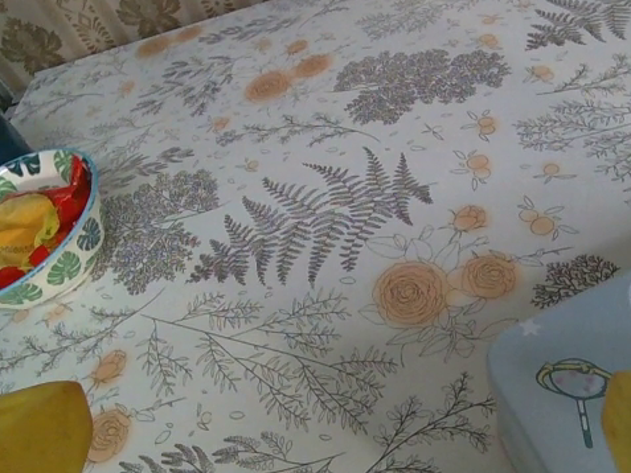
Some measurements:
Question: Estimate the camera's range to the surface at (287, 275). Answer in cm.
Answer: 30.3

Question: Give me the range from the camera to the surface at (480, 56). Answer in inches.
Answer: 14.8

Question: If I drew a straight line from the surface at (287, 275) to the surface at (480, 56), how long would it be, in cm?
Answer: 22.4

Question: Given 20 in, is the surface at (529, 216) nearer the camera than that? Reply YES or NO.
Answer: YES

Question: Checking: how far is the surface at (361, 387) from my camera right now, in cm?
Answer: 24.9

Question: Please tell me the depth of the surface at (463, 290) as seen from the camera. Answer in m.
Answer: 0.265

